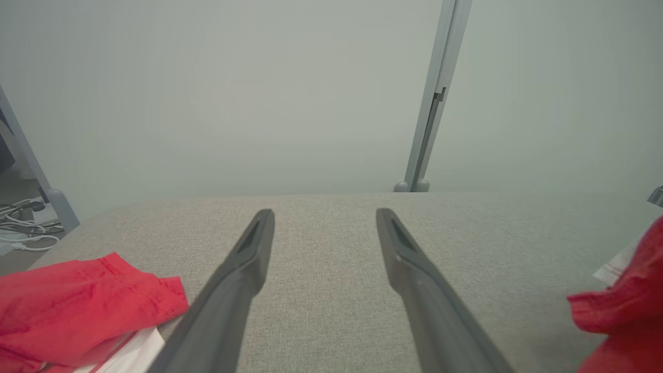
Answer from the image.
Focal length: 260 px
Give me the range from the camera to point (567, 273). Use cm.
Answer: 28.7cm
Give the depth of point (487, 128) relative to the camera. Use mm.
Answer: 736mm
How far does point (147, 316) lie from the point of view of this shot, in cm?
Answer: 20.4cm
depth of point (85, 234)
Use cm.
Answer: 34.7cm
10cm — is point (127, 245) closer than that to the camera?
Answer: no
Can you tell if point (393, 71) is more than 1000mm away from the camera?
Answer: no
